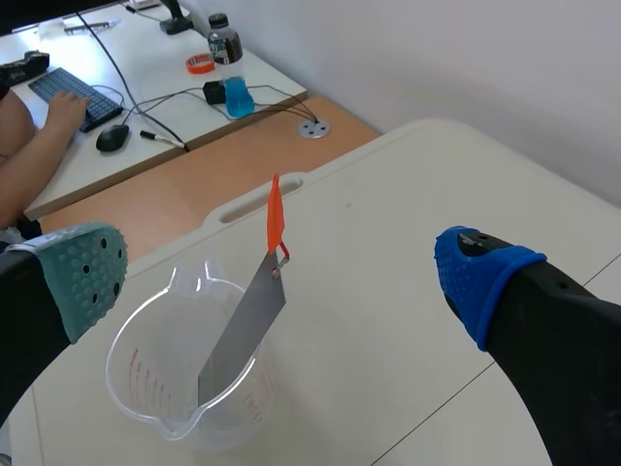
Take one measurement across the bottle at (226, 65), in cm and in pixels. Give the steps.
True size: about 5.8 cm
Edges: (216, 68), (241, 62)
Size in pixels = sqrt((241 - 216)^2 + (68 - 62)^2) = 26 px
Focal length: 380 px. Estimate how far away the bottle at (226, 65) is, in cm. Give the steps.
Distance from the camera = focal length * true size / size in pixels = 380 * 5.8 / 26 = 84.8 cm
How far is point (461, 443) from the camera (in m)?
0.255
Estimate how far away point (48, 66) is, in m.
1.195
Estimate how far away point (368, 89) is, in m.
0.825
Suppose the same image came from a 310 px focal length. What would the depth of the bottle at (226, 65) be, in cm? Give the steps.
Distance from the camera = focal length * true size / size in pixels = 310 * 5.8 / 26 = 69.2 cm
